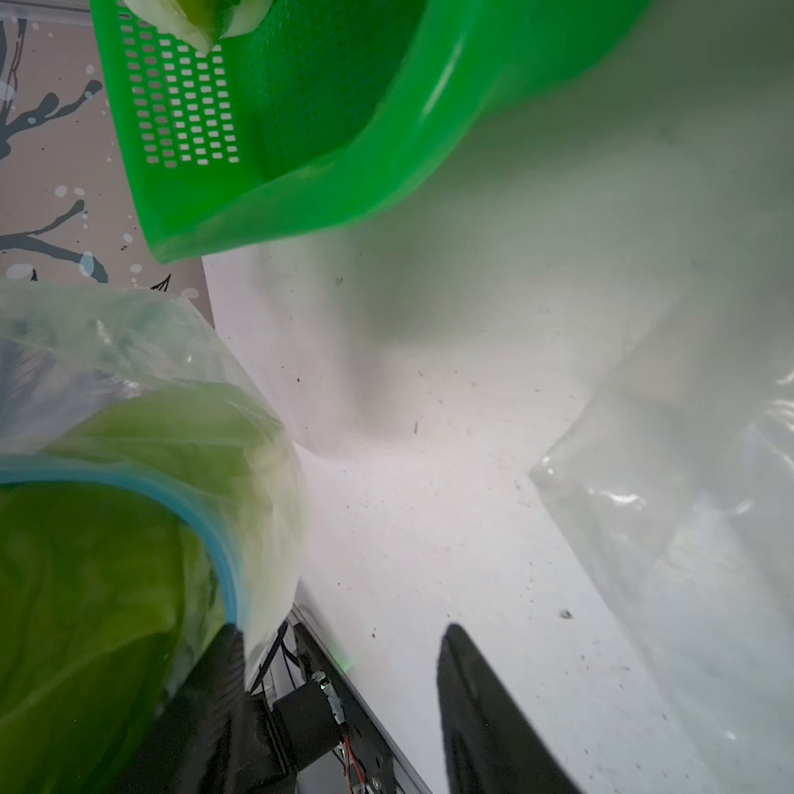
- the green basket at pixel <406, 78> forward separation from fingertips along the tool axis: 2.7 centimeters.
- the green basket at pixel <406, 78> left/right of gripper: Right.
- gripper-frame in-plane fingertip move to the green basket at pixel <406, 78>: Right: 1.1 centimeters / up: 9.8 centimeters.
